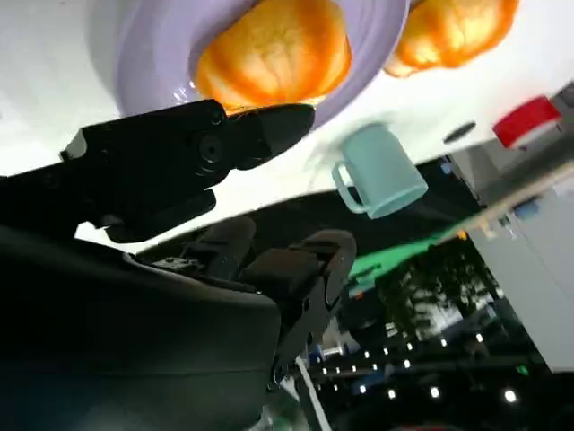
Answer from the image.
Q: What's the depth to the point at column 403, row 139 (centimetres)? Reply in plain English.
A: 51.2 cm or so.
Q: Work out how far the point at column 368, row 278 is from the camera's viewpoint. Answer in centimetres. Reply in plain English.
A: I'd estimate 136.7 cm.
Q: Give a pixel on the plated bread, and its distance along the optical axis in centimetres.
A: column 273, row 50, 19.3 cm
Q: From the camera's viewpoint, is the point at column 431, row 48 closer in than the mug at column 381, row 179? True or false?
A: true
